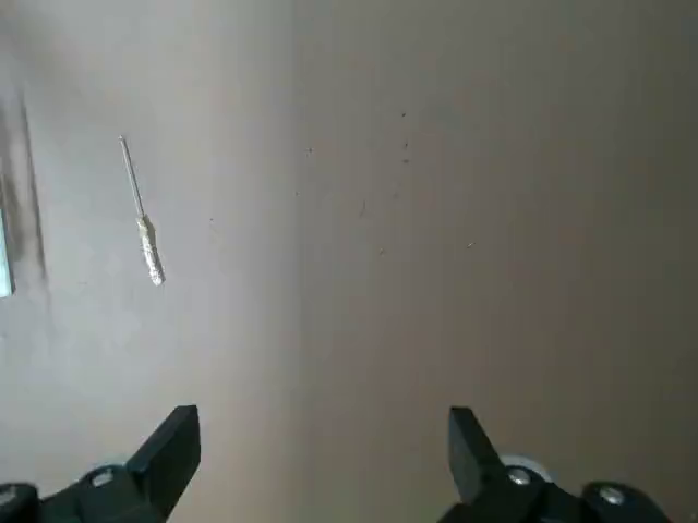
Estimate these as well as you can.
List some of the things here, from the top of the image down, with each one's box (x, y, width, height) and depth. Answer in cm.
- silver screwdriver: [119, 135, 45, 150], 55.6 cm
- light blue plastic object: [0, 210, 12, 87], 56.7 cm

